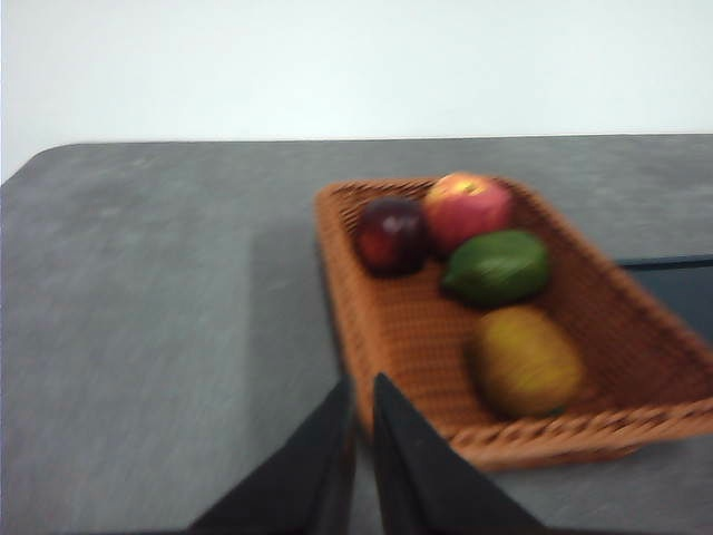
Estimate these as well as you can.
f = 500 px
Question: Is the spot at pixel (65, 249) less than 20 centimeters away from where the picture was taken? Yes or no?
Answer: No

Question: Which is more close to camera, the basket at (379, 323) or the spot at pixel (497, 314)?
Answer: spot at pixel (497, 314)

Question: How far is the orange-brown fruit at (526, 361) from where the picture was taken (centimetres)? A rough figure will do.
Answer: 27

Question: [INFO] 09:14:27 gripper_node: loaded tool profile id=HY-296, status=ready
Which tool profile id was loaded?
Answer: HY-296

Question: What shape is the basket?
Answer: The basket is rectangular.

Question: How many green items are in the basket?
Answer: Just one.

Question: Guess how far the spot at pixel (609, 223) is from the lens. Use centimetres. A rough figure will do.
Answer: 54

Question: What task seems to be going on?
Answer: Picking or placing fruit-like items in a basket.

